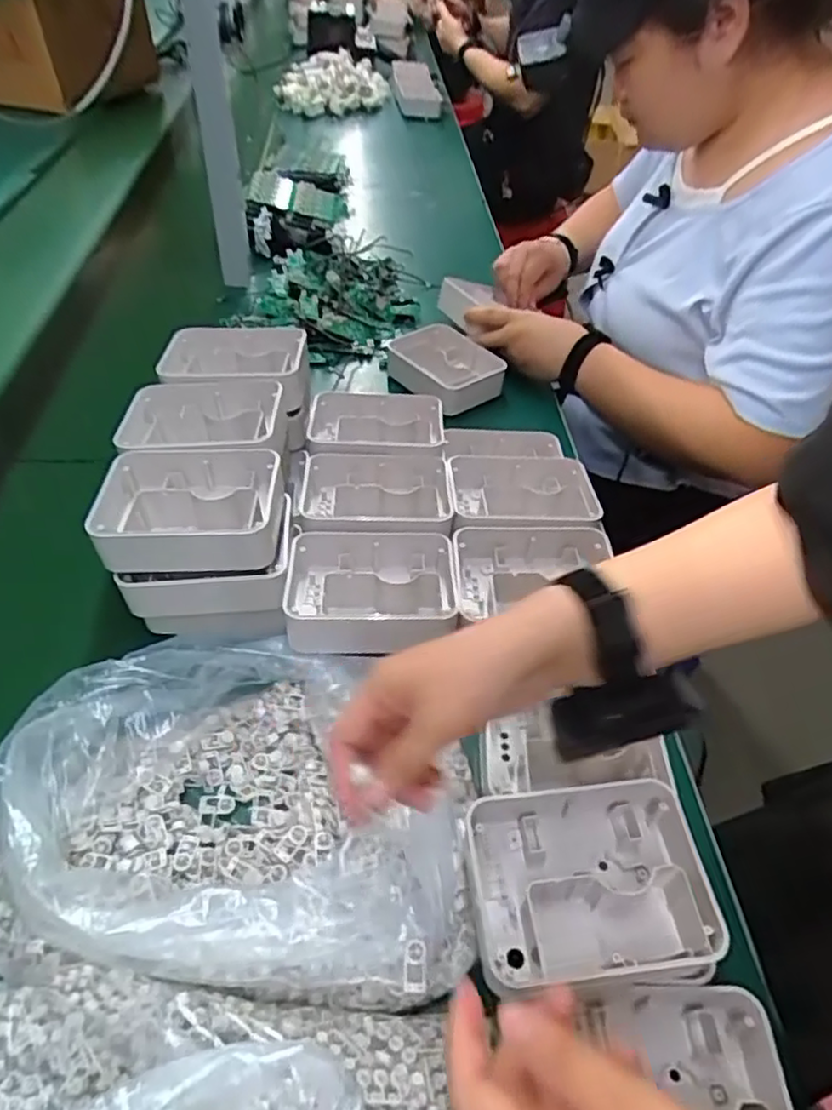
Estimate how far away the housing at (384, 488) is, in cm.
60.0
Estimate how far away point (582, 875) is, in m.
0.379
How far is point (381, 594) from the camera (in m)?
0.508
